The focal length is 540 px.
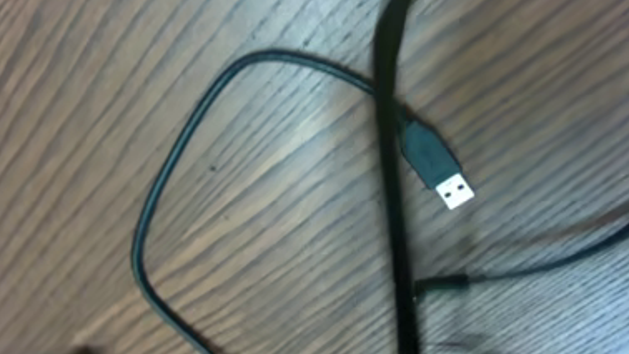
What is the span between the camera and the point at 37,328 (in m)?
0.29

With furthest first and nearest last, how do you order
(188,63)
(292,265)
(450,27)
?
(292,265) → (188,63) → (450,27)

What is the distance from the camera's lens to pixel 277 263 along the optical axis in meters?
0.25

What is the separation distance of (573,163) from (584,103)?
0.02 metres

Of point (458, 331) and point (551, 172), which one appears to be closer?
point (551, 172)

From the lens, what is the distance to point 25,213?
0.27m

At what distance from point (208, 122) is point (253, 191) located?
37 millimetres

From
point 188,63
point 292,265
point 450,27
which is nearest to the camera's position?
point 450,27

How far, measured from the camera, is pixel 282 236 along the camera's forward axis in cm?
24.7

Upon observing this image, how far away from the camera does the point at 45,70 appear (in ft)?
0.80

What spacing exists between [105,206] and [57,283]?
5.6cm

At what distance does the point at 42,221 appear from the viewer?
0.878 feet

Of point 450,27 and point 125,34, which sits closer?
point 450,27

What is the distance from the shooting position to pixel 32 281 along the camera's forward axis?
0.28 metres

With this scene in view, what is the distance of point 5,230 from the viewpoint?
27.3cm

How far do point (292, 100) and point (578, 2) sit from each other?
0.11m

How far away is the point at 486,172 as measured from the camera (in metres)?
0.22

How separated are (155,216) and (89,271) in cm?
5.2

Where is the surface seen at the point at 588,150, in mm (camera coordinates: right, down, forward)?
(107, -10, 214)

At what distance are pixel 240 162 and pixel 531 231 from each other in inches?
5.02

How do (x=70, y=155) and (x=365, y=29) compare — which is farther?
(x=70, y=155)

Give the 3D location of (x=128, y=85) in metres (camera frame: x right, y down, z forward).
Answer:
(-0.083, -0.041, 0.238)

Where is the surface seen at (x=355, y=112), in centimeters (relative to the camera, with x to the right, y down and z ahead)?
(1.7, -2.7, 22.5)
